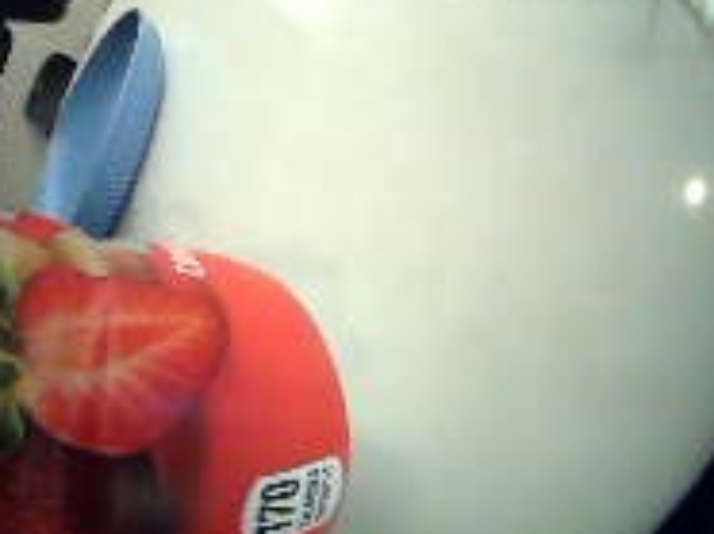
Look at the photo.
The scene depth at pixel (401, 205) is 76 mm.
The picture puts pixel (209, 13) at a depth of 118 mm.
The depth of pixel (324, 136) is 85 mm.
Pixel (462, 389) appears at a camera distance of 67 mm.
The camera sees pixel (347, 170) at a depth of 82 mm.
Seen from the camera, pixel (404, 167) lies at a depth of 76 mm.
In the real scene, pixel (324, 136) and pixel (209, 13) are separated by 145 mm, point to point.
